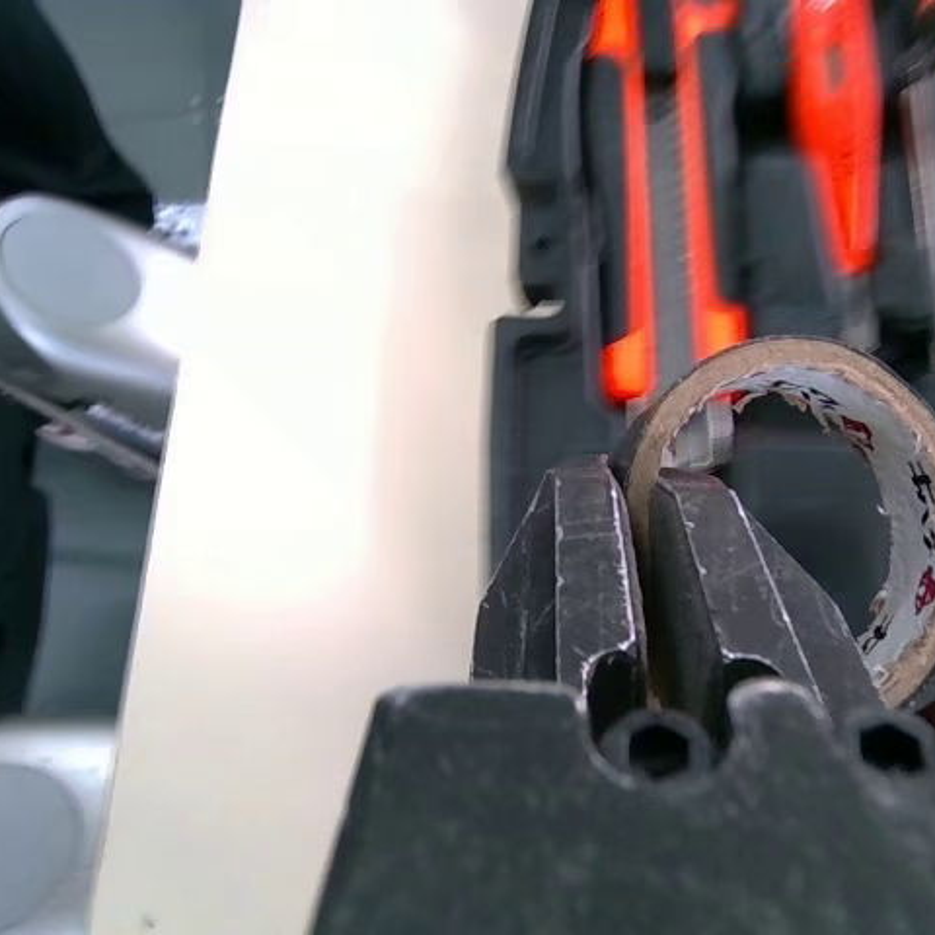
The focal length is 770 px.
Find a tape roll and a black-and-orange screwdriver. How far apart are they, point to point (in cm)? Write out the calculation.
Tape roll: at (848, 390), depth ≈ 10.2 cm
Black-and-orange screwdriver: at (663, 57), depth ≈ 18.9 cm
Difference across the image ≈ 9.2 cm
Depth difference = 18.9 - 10.2 = 8.7 cm
Straight-line distance = √(difference across the image² + depth difference²) = √(9.2² + 8.7²) = 12.7 cm
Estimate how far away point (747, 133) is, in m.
0.185
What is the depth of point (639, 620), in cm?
6.4
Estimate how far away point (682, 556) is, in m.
0.072
